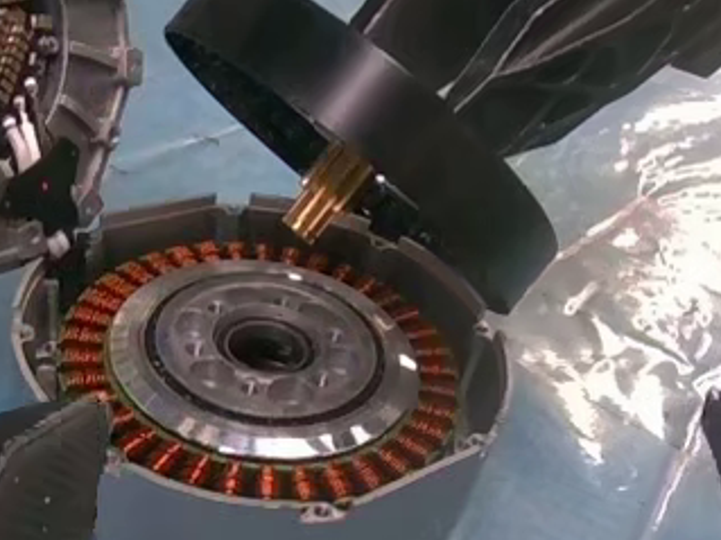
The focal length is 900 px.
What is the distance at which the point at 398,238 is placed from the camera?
19.4 cm

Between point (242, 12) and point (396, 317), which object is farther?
point (396, 317)

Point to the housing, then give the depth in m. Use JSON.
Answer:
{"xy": [272, 392], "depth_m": 0.157}

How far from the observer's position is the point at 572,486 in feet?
0.65

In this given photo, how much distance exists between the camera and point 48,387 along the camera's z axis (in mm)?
147

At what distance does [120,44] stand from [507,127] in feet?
0.28

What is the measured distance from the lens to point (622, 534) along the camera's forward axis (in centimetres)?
19.1

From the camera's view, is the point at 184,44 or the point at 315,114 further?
the point at 184,44

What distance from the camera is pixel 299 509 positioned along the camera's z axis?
13.0 cm

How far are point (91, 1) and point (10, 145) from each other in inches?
1.42

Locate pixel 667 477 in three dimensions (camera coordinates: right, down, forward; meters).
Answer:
(0.072, 0.049, 0.208)

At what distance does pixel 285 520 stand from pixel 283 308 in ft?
0.19

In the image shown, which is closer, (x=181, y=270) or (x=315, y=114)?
(x=315, y=114)

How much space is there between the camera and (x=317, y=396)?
159mm

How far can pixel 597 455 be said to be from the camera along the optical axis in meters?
0.21

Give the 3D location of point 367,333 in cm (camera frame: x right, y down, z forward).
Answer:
(0.1, 1.3, 17.7)

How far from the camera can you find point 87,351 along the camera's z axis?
0.518 feet

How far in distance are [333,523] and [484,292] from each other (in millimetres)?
49
